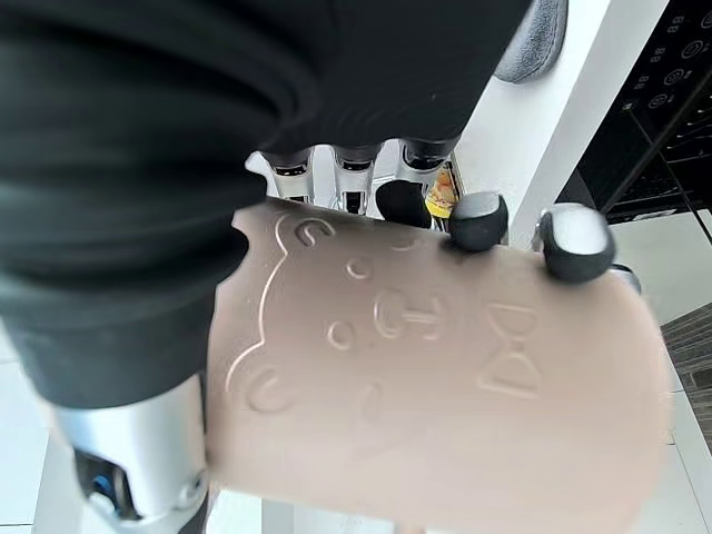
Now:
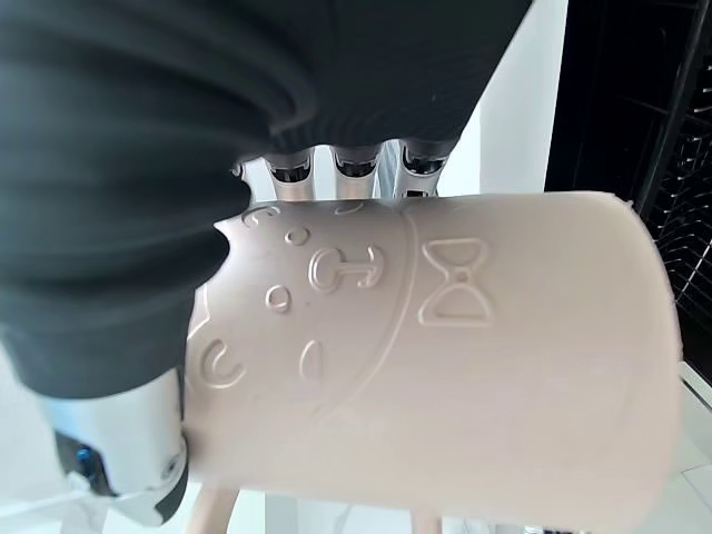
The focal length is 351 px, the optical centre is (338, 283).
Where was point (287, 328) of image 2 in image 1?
moved
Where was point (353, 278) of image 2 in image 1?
moved
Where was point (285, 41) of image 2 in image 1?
on the gripper
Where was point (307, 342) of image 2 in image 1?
moved
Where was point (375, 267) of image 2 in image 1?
moved
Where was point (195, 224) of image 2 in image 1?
on the gripper
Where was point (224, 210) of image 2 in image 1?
on the gripper
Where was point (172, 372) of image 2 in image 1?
on the gripper
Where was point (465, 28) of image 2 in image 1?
on the gripper
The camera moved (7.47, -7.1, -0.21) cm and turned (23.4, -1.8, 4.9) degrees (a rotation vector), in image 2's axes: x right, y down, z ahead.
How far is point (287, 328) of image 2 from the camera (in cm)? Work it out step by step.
Match in image 1: it moved, so can't triangulate
Depth by eye ≈ 8.7 cm
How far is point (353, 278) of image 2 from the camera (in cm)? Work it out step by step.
Match in image 1: it moved, so can't triangulate
Depth by eye ≈ 8.9 cm
